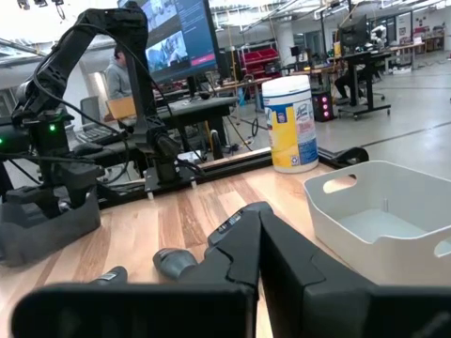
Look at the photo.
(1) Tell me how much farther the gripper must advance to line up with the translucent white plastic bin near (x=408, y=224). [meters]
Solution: 0.273
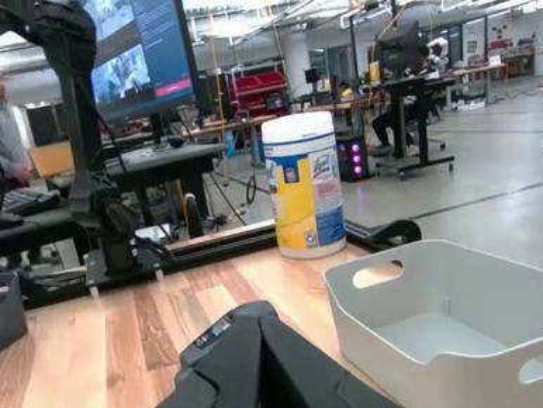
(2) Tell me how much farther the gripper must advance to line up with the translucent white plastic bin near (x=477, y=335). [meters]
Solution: 0.276
